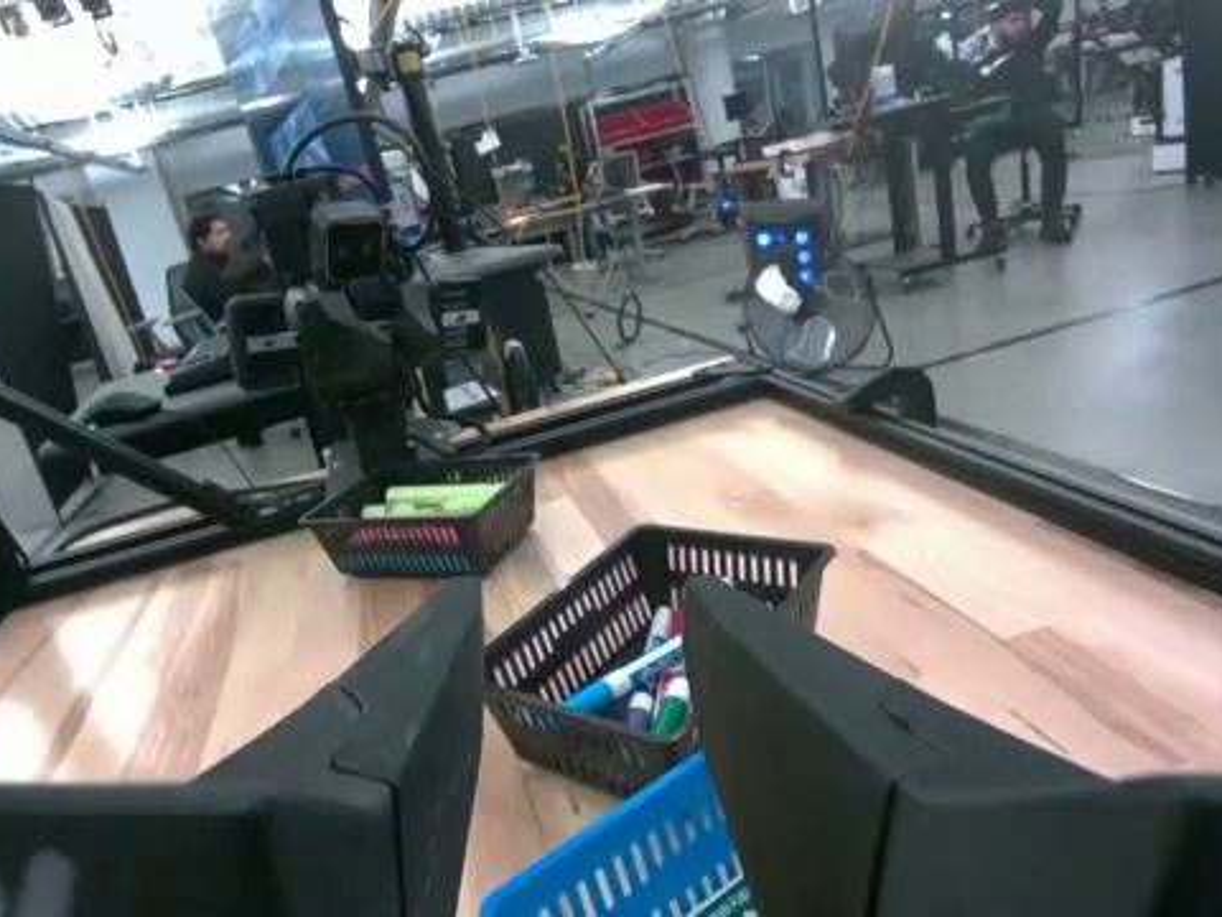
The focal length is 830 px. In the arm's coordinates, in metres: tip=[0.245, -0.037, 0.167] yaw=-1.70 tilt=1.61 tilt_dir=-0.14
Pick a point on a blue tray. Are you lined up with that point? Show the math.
Blue tray: at (650, 862)
Where the gripper would land if lowered straight down: below the image
Offset right in the image ~ 0.007 m
Offset up in the image ~ 0.106 m
Image right, in the arm's axes = (cos(yaw), sin(yaw)) = (cos(-1.70), sin(-1.70)) = (-0.129, -0.992)
Image up, in the arm's axes = (-sin(yaw), cos(yaw)) = (0.992, -0.129)
Move = offset right * image right + offset up * image up = 0.007 * (-0.129, -0.992) + 0.106 * (0.992, -0.129) = (0.104, -0.021) m
Target = tip + move = (0.245, -0.037) + (0.104, -0.021) = (0.349, -0.058) m
Length of the move = sqrt(0.104**2 + (-0.021)**2) = 0.106 m
Lined up (within 0.02 m)? 0.106 >= 0.02, so no
